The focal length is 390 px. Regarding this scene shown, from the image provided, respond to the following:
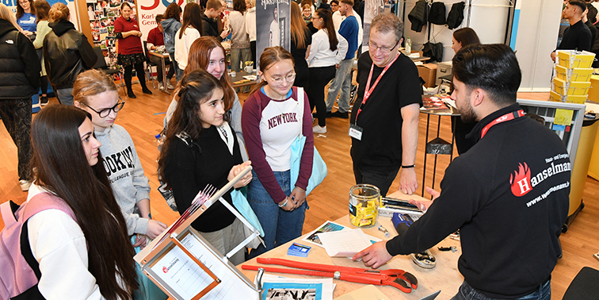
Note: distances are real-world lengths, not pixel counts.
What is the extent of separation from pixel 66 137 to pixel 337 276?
3.55 ft

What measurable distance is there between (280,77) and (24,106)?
10.3 ft

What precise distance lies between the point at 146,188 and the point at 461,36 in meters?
3.04

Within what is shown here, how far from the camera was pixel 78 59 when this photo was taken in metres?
4.35

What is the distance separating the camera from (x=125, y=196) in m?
1.90

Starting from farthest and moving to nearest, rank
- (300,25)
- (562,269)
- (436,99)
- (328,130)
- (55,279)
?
(328,130) > (300,25) > (436,99) > (562,269) > (55,279)

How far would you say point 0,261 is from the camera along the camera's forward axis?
45.8 inches

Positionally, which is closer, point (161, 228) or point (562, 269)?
point (161, 228)

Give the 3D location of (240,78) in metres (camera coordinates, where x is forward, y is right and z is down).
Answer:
(5.11, -0.78, -0.93)

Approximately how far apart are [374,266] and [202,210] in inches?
30.7

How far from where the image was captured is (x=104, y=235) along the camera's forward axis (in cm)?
133

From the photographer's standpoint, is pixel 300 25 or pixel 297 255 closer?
pixel 297 255

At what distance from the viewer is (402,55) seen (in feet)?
7.13

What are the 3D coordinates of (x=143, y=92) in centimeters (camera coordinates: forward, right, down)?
(763, -307, -113)

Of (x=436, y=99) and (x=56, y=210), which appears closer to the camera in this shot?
(x=56, y=210)

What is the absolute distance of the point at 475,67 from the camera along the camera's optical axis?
1.25 metres

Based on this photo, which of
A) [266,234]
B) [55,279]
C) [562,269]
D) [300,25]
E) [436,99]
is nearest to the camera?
[55,279]

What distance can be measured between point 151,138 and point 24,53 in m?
1.84

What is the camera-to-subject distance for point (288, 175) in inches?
89.2

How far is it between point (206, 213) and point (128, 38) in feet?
20.5

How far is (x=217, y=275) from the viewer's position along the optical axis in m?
1.22

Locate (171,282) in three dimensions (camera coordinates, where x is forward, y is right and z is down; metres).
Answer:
(1.14, -0.38, 0.39)

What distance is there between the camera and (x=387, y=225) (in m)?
1.89
